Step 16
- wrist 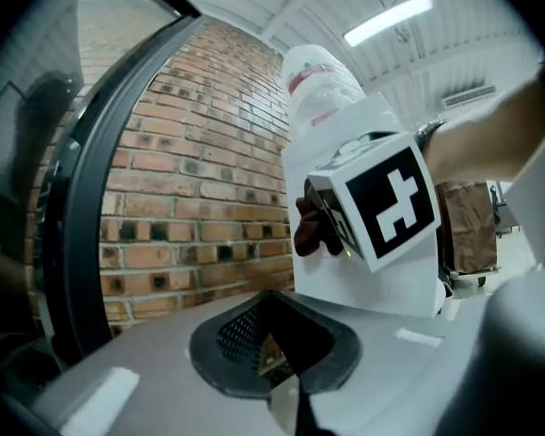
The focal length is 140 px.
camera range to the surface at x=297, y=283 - 0.31 metres
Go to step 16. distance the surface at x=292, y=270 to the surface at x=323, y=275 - 0.28 metres
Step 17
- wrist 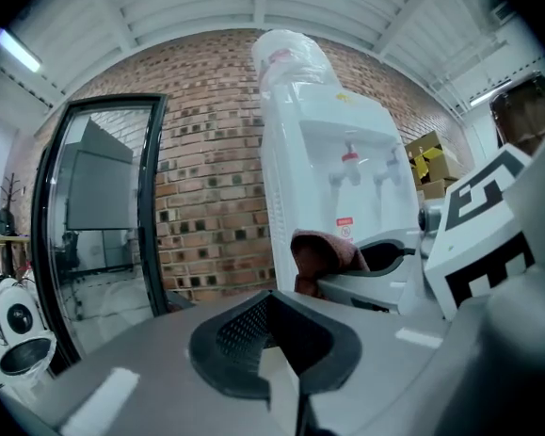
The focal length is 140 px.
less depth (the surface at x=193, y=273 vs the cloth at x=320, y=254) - the cloth at x=320, y=254
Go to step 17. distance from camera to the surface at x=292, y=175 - 0.19 metres
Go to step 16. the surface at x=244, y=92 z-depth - 0.53 metres
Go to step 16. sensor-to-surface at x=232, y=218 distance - 0.41 metres
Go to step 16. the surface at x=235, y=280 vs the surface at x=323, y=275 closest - the surface at x=323, y=275
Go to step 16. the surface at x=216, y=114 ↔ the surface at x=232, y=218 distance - 0.38 metres
